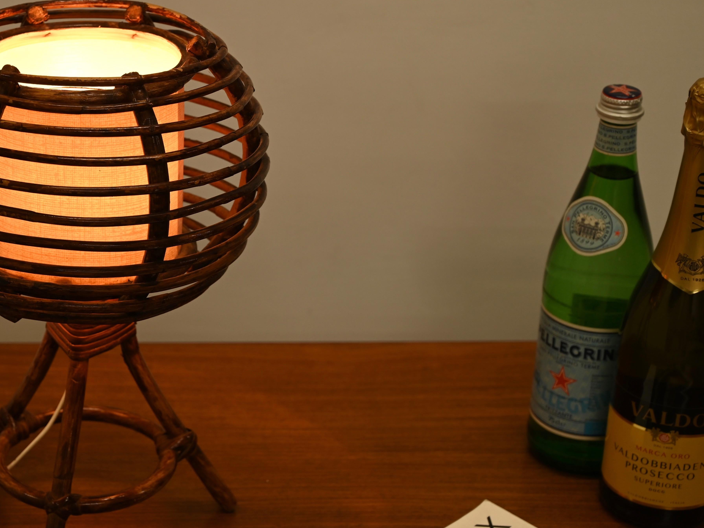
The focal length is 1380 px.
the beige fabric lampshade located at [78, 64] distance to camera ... 98 centimetres.
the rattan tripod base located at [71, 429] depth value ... 97 centimetres.
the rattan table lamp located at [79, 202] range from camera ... 89 centimetres.
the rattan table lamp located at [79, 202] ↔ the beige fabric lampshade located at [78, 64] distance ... 13 centimetres.
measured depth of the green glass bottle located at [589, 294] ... 109 centimetres.
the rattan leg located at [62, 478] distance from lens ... 97 centimetres.
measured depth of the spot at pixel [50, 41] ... 97 centimetres.
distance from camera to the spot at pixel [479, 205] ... 137 centimetres.
